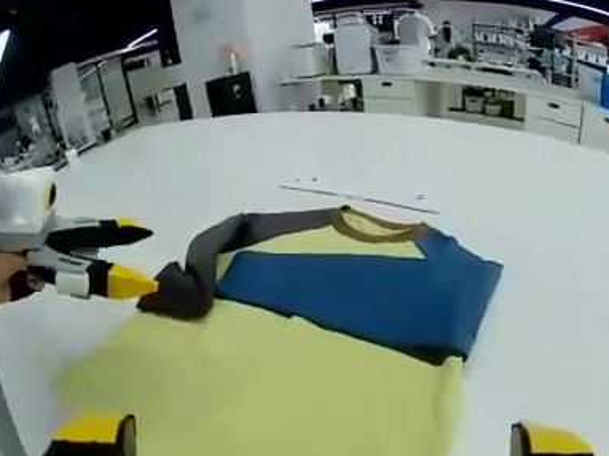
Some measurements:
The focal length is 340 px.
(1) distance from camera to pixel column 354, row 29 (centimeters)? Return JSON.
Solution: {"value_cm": 216.1}
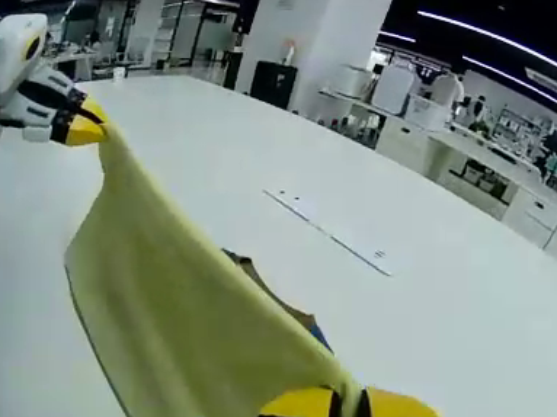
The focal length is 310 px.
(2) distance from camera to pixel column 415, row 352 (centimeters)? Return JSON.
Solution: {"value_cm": 30.9}
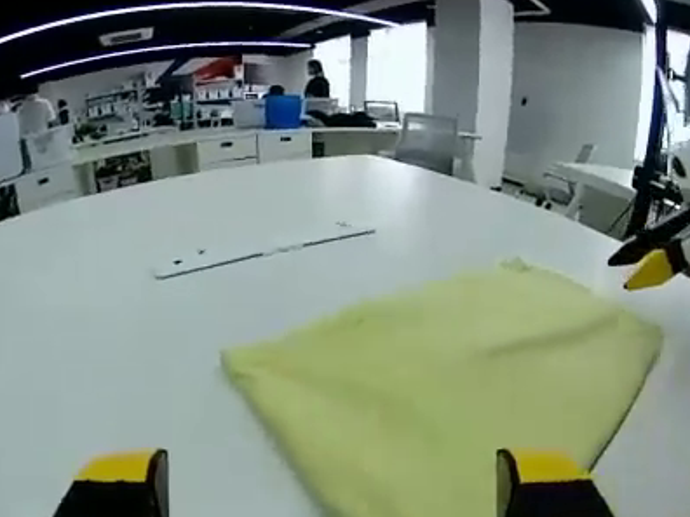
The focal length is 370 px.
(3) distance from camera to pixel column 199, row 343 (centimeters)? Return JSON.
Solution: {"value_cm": 26.0}
